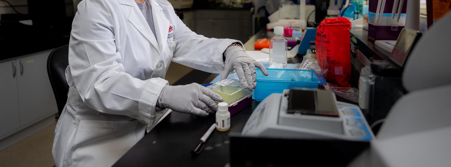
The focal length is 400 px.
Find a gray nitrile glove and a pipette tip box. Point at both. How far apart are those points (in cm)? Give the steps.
Gray nitrile glove: pixel (189, 99), depth: about 109.1 cm
Pipette tip box: pixel (232, 94), depth: about 116.8 cm
Difference across the image: about 12.2 cm
Depth difference = 116.8 - 109.1 = 7.7 cm
Distance = sqrt(difference across the image^2 + depth difference^2) = sqrt(12.2^2 + 7.7^2) = 14.4 cm
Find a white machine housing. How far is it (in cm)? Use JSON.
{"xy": [305, 123], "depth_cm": 75.1}
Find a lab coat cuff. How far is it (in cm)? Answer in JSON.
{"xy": [150, 100], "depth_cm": 108.7}
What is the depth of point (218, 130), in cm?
102.7
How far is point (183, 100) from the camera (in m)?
1.090
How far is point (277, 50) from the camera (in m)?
1.829
